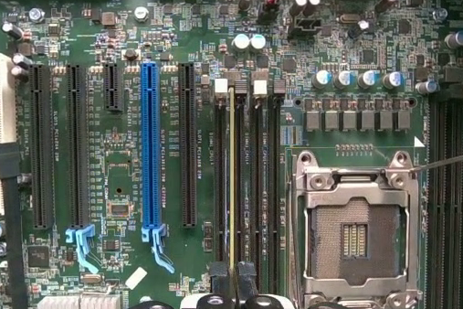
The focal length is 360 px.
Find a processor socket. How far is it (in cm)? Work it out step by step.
Location: (360, 213)
Opposite edges: (299, 239), (417, 236)
Span in the image = sqrt((417 - 299)^2 + (239 - 236)^2) = 118 px
Real span ≈ 7.0 cm
Depth = focal length * real span / span in the image = 360 * 7.0 / 118 = 21.4 cm
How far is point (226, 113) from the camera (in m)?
0.203
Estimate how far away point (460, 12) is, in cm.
20.8
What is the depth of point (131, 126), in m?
0.206
